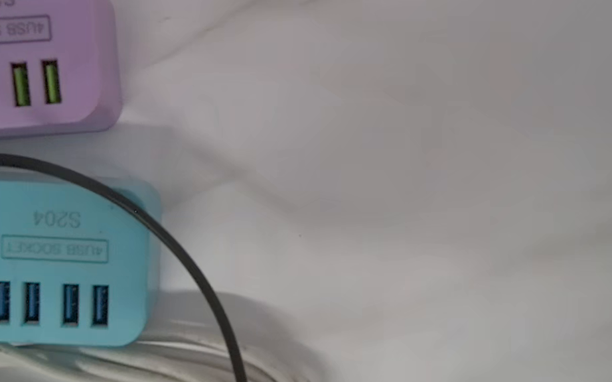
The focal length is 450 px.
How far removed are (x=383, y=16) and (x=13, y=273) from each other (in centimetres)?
15.3

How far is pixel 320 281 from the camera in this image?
0.17m

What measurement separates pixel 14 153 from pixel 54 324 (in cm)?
6.2

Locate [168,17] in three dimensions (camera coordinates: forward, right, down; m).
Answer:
(0.157, -0.050, -0.058)

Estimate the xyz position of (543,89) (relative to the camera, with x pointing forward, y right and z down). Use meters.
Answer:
(0.191, 0.087, -0.035)

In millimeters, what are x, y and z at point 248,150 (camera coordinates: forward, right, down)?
(166, -23, -14)

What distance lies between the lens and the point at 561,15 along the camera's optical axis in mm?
191

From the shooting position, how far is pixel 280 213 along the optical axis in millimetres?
170

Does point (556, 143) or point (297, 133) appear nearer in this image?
point (297, 133)

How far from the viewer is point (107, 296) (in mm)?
132

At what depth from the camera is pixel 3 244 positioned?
121 millimetres

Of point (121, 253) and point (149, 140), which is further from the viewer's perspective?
point (149, 140)

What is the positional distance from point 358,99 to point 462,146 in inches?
1.73

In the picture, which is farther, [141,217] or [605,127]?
[605,127]

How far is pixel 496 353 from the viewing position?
0.635 ft

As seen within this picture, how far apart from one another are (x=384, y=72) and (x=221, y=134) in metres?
0.07

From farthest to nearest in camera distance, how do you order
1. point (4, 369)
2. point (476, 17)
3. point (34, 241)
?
1. point (476, 17)
2. point (4, 369)
3. point (34, 241)

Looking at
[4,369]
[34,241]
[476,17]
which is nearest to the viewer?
[34,241]

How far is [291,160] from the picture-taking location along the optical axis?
17.0 centimetres

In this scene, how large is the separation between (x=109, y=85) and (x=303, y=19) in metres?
0.07

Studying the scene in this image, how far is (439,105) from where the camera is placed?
182 millimetres

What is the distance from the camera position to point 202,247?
0.538 ft

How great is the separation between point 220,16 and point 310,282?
0.10 metres
